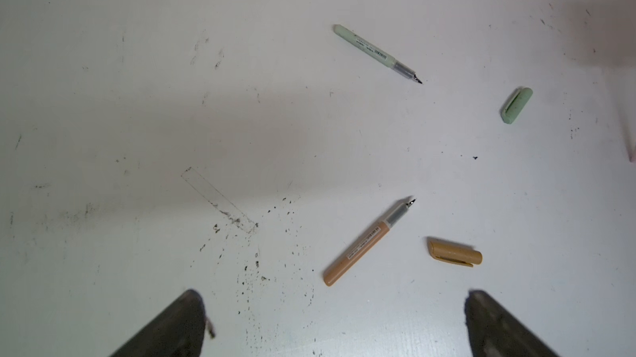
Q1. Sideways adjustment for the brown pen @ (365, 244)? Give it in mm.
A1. 29 millimeters to the right, more or less.

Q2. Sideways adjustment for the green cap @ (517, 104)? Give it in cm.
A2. For the green cap @ (517, 104): 23.0 centimeters to the right.

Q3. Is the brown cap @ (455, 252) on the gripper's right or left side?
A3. Right, as far as I can tell.

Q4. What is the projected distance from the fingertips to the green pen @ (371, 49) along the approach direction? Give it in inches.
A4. About 10.9 inches along the axis.

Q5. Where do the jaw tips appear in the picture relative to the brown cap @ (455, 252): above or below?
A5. In the picture, the jaw tips are below the brown cap @ (455, 252).

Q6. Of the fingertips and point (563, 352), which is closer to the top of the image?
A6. The fingertips are closer to the top edge than point (563, 352).

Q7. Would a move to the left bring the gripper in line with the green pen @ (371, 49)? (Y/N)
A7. N

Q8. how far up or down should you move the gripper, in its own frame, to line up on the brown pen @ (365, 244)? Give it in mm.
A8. In gripper coordinates, the vertical correction needed to align with the brown pen @ (365, 244) is 108 millimeters down.

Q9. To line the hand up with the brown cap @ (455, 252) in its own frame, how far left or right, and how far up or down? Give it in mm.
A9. The in-plane displacement from the gripper axis to the brown cap @ (455, 252) amounts to 122 millimeters to the right and 120 millimeters down.

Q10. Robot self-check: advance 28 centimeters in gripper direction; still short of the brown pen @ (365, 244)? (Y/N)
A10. N

